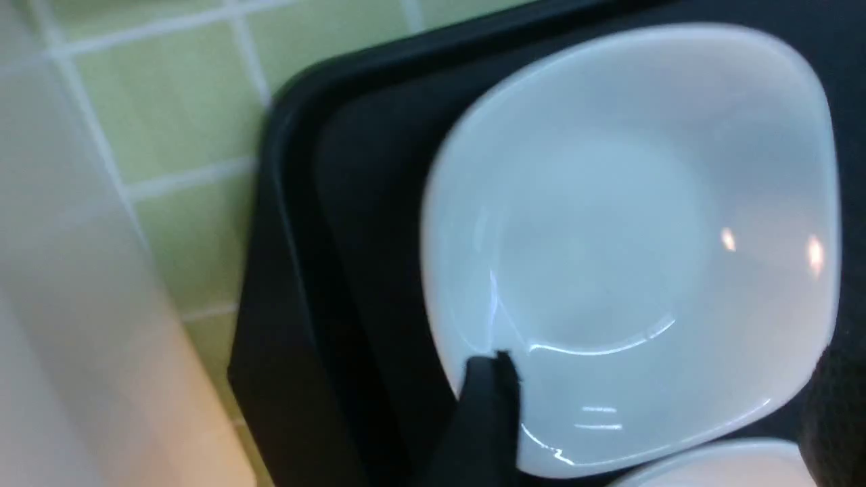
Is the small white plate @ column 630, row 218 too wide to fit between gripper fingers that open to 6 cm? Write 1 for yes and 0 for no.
1
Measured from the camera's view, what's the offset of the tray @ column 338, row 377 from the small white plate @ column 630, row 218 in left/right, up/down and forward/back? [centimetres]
Left: 9.2 cm; down: 5.0 cm; forward: 0.2 cm
